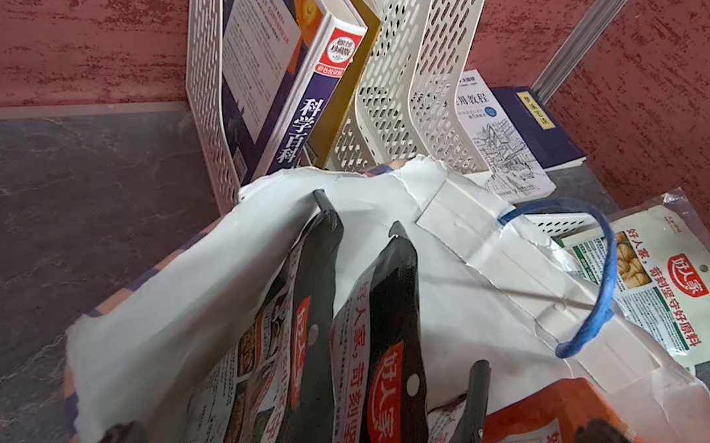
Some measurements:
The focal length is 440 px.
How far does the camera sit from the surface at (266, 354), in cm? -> The range from the camera to the surface at (266, 354) is 23.6 centimetres.
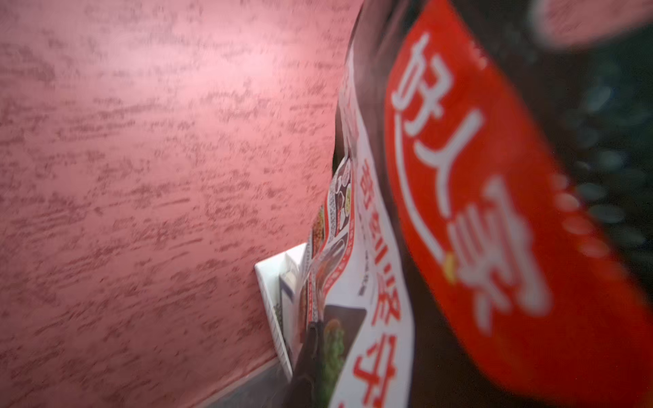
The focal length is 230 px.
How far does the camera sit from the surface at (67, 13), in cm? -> The range from the camera to the surface at (67, 13) is 32.8 centimetres.
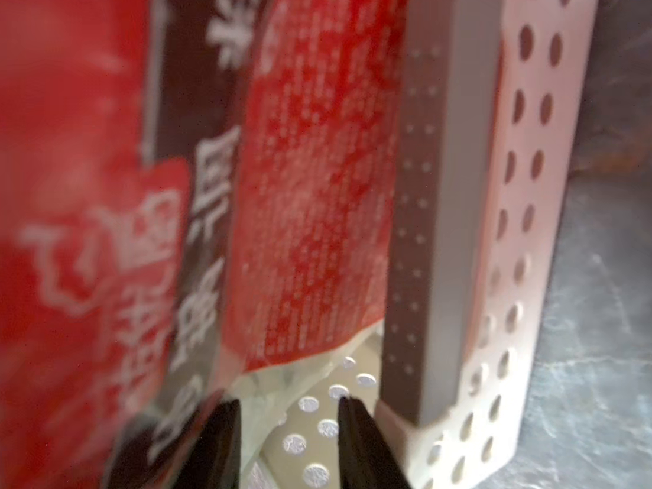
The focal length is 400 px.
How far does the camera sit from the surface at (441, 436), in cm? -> The range from the camera to the surface at (441, 436) is 12.0 centimetres.
